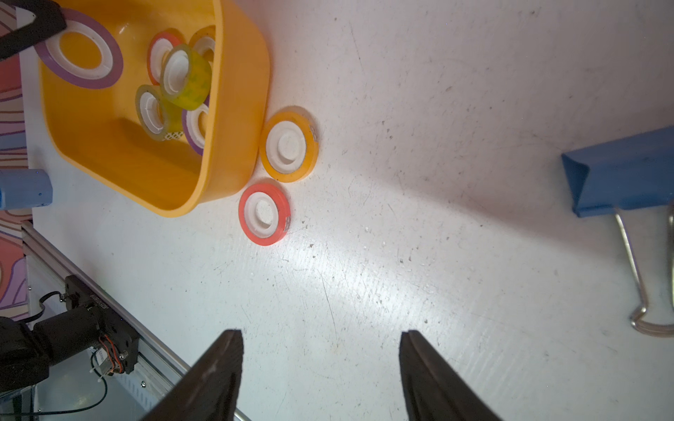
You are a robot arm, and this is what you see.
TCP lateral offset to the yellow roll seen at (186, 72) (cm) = left 13
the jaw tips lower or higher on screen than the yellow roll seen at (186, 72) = lower
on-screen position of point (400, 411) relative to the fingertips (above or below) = below
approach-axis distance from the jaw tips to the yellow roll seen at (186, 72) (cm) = 17
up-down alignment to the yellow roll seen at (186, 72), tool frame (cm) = up 10
